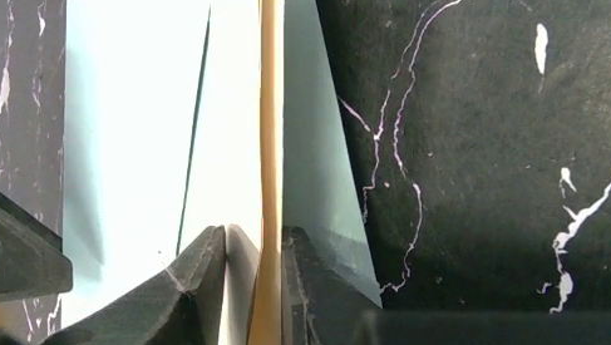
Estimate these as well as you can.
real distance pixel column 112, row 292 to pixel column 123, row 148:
6.0 centimeters.
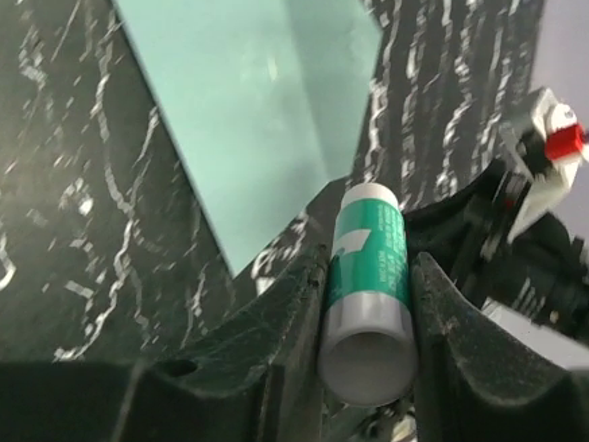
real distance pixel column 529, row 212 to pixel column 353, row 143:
16.1 centimeters.
